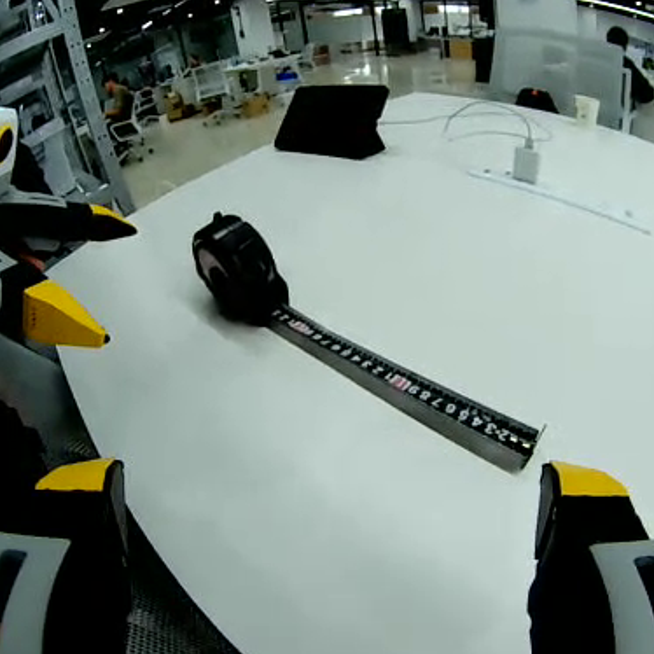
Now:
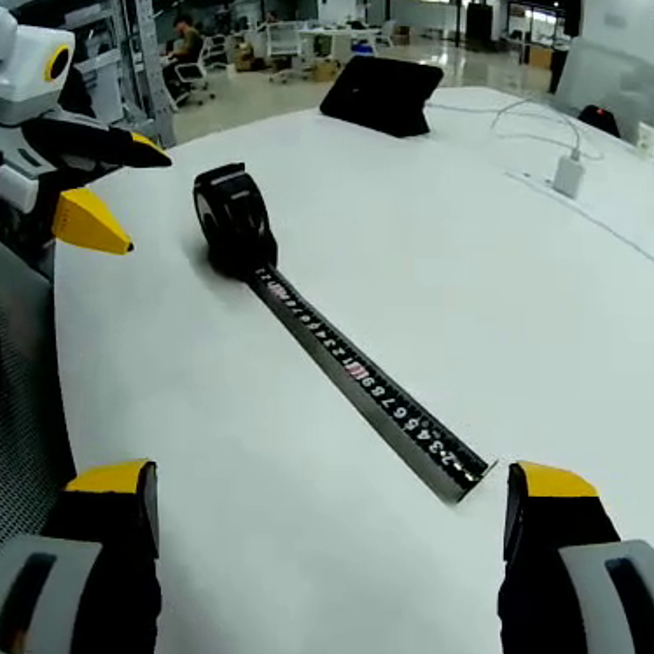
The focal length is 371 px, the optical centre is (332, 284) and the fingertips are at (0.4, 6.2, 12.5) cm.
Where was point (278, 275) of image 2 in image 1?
[296, 313]
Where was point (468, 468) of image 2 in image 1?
[523, 437]
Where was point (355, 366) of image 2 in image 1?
[397, 379]
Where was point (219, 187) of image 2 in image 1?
[222, 241]
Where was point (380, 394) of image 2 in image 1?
[427, 397]
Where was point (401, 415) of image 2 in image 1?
[451, 410]
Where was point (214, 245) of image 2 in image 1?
[222, 298]
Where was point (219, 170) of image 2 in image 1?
[215, 224]
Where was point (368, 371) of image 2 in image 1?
[410, 381]
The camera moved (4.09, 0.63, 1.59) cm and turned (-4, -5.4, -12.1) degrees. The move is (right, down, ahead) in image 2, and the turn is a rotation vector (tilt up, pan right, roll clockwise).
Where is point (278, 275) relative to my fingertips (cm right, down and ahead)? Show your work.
Same point in image 1: (296, 313)
Lens distortion: small
With the camera's turn undone = (296, 313) rotated by (4, 5.4, 12.1) degrees = (328, 283)
Disparity in x = 328 - 278 = 50 px
Pixels from centre = 328 - 332 = -4 px
Depth = (focal length * move right - pixels from centre * move ahead) / disparity = (371 * 4.09 - (-4) * 1.59) / 50 = (1517.39 - (-6.36)) / 50 = 1523.75 / 50 = 30.5 cm
Right of the camera = (x - centre x) * depth / focal length = (278 - 332) * 30.5 / 371 = -4.4 cm
Down from the camera = (y - centre y) * depth / focal length = (275 - 284) * 30.5 / 371 = -0.7 cm
Offset = (right, down, depth) - fingertips = (-4.4, -0.7, 30.5) - (0.4, 6.2, 12.5) = (-4.8, -6.9, 18.0) cm
Would the fingertips close on that exact spot? no
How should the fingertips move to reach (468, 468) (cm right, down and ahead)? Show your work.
Same point in image 1: (523, 437)
Lens distortion: too large to triangulate
Estimated depth ≈ 17.5 cm
Right of the camera ≈ 7.4 cm
Down from the camera ≈ 10.0 cm
Offset = (right, down, depth) - fingertips = (7.4, 10.0, 17.5) - (0.4, 6.2, 12.5) = (7.0, 3.8, 5.0) cm
Would the fingertips close on that exact spot? no
